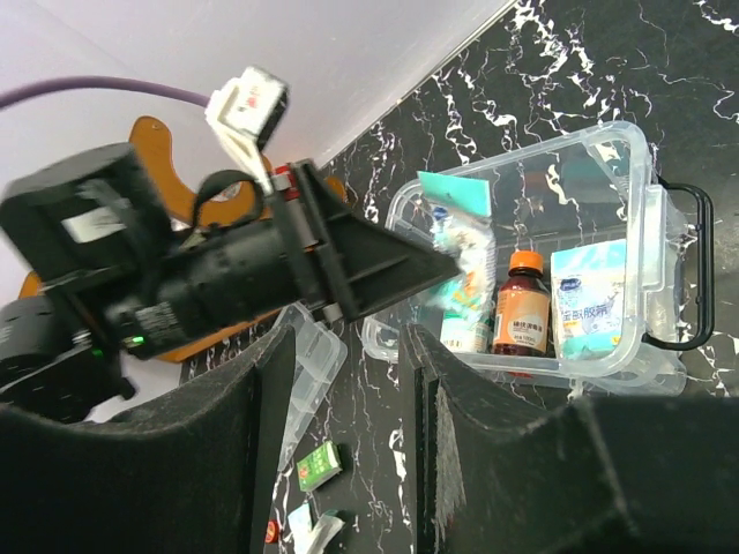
(1) Where in the image can you see a blue-white sachet? Not visible? Then just say NOT_FOUND.
Solution: (589, 298)
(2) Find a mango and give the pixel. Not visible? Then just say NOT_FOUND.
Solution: NOT_FOUND
